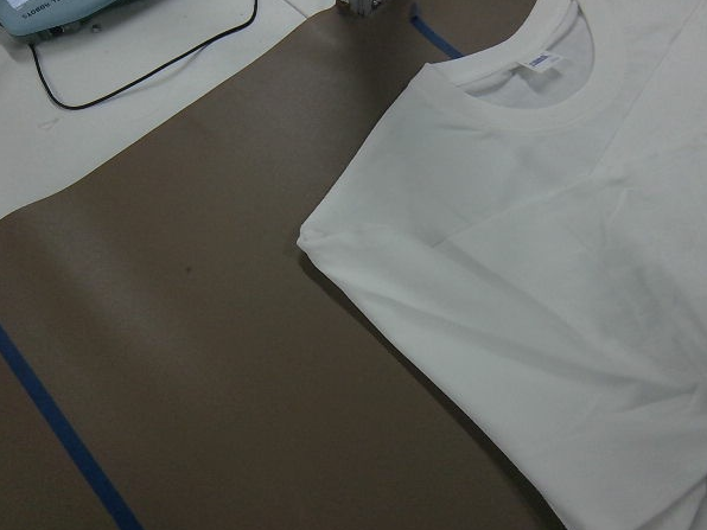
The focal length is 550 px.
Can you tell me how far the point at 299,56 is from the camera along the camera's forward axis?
0.460m

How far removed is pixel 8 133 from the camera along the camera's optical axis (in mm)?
563

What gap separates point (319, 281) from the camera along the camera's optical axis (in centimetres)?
37.9

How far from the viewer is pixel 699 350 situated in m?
0.350

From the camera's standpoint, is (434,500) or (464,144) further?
(464,144)

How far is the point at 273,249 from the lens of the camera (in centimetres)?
38.9

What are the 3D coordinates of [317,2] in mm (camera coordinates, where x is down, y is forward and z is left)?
(-301, 632, 41)

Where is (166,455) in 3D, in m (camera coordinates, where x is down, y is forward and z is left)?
(0.115, 0.333, 0.112)

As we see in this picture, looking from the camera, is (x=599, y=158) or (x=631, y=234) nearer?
(x=631, y=234)

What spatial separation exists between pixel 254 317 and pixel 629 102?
335 mm

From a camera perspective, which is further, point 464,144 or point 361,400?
point 464,144

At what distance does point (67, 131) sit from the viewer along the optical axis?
1.849ft

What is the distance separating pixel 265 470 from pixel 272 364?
6.4cm

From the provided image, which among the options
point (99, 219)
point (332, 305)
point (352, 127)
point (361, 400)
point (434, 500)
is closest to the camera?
point (434, 500)

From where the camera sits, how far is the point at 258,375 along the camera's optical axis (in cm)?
35.3

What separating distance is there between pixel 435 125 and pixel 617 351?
21.0 centimetres

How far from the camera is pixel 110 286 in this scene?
1.244 feet

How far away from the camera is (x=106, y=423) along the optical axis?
342 millimetres

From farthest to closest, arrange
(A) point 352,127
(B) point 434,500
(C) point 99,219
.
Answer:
(A) point 352,127, (C) point 99,219, (B) point 434,500

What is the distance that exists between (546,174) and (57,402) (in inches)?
14.49

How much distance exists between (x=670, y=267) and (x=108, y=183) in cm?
40.6

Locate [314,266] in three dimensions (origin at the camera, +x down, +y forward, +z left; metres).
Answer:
(0.001, 0.384, 0.027)

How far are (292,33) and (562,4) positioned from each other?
0.237m
